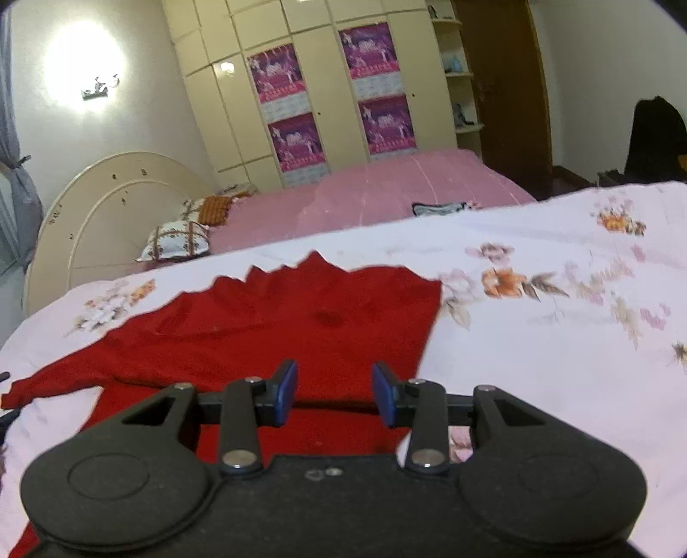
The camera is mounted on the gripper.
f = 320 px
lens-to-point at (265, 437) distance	0.22 meters
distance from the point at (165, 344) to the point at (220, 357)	0.10 meters
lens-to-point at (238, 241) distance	1.51 meters
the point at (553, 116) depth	2.46 meters
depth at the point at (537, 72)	2.18 meters
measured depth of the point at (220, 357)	0.31 meters
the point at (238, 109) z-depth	2.30 meters
